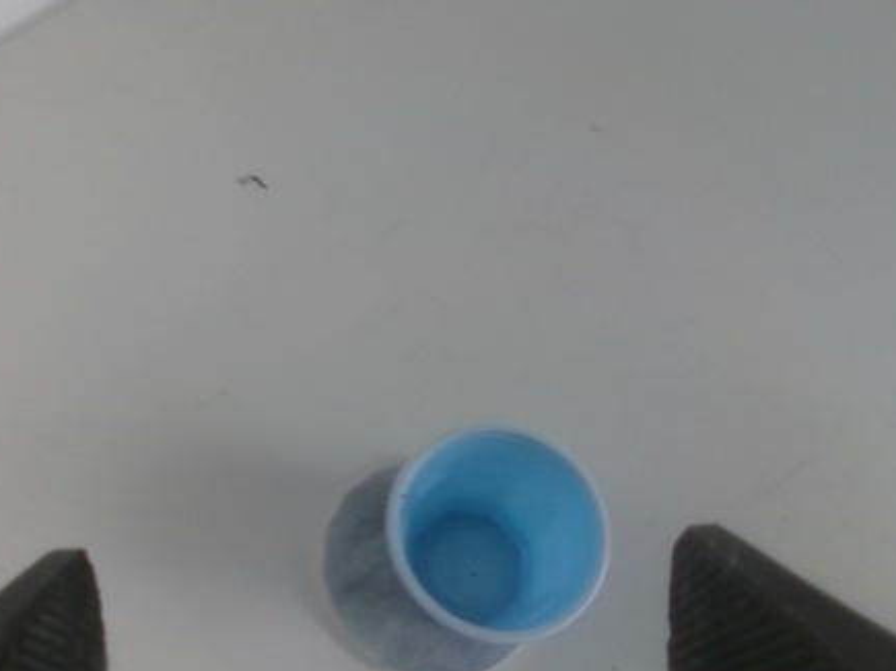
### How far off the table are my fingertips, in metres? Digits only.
0.265

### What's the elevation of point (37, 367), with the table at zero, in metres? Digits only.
0.000

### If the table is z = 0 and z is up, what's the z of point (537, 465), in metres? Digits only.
0.050

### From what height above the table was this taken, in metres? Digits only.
0.385

